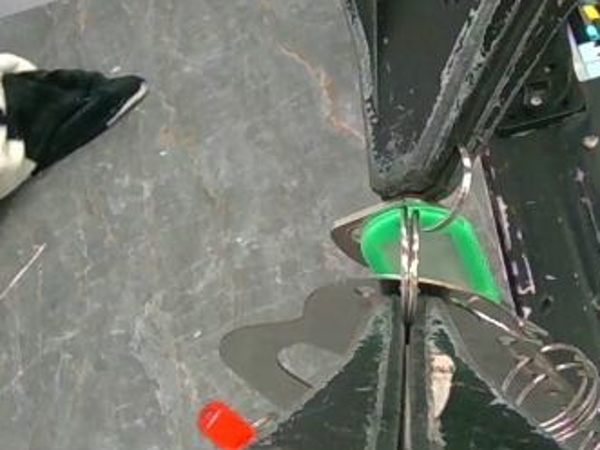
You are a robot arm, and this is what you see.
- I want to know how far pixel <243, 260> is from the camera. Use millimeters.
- Maybe 601 millimeters.
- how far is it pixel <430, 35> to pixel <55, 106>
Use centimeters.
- Around 64.7 centimeters.
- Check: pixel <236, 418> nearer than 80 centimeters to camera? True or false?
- True
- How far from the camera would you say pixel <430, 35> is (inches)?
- Looks like 5.6 inches.
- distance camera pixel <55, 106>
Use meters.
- Looks like 0.739 meters.
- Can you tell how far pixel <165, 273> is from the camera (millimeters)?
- The camera is 621 millimeters from pixel <165, 273>.
